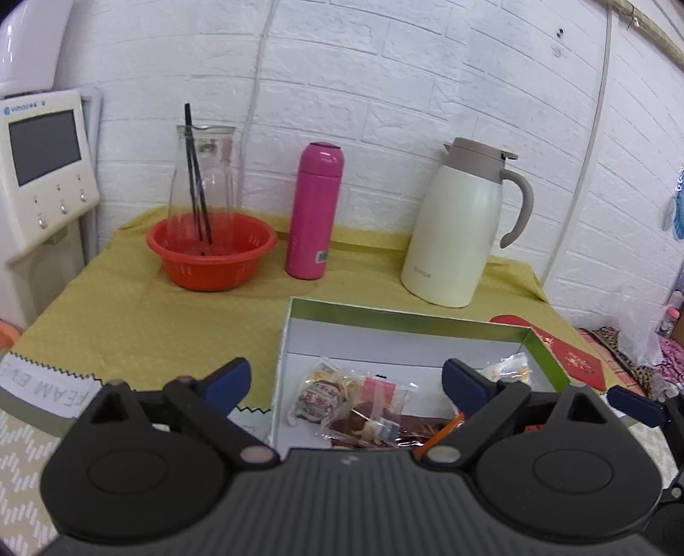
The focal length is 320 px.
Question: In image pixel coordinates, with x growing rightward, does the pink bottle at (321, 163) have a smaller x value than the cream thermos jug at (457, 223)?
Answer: Yes.

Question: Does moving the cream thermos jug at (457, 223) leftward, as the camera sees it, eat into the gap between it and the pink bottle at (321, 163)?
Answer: Yes.

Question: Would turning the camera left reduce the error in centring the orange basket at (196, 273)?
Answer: Yes.

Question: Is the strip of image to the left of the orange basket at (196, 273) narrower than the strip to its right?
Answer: Yes.

